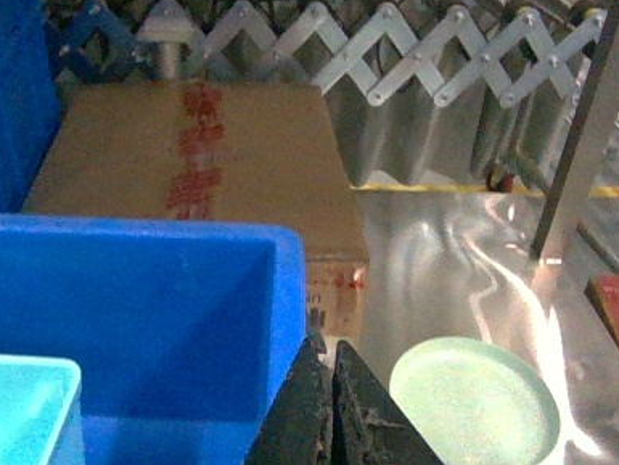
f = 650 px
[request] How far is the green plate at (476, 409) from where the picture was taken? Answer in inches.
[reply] 29 in
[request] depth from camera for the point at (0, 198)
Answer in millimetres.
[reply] 657 mm
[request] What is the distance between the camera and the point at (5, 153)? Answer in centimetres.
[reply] 67 cm
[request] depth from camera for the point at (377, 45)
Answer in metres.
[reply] 1.03 m
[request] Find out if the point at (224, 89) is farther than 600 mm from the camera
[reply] yes
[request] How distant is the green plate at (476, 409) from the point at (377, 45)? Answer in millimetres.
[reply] 579 mm
